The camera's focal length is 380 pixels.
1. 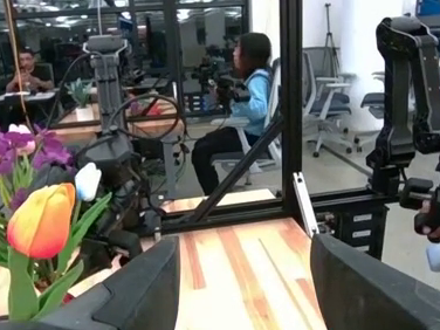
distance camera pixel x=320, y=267 Looks like 0.096 meters.
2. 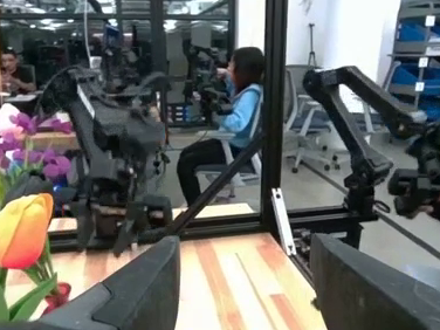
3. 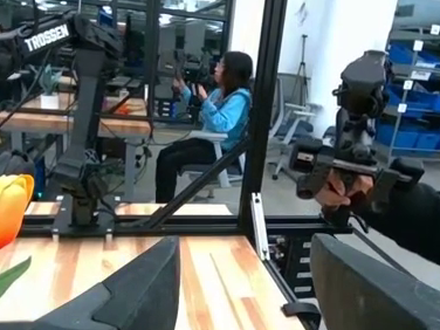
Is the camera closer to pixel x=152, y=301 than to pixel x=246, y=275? yep
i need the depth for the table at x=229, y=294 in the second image Estimated at 0.645 meters.
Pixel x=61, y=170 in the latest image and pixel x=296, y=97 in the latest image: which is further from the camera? Looks like pixel x=296, y=97 in the latest image.
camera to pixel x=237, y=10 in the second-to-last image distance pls Depth: 4.728 meters.
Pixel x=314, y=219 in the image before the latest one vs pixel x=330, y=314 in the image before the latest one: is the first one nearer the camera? nope
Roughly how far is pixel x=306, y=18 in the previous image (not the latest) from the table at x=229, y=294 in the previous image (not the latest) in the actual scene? approx 4.324 meters
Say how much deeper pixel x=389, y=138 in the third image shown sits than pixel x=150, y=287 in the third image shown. 4.719 meters farther.
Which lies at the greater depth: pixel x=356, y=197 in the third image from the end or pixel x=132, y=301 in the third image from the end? Pixel x=356, y=197 in the third image from the end, it's more distant.
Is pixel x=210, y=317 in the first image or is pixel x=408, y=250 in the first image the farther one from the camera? Looks like pixel x=408, y=250 in the first image.
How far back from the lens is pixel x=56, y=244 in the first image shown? I'd say 0.221 meters.
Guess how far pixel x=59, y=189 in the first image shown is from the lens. About 0.228 meters.
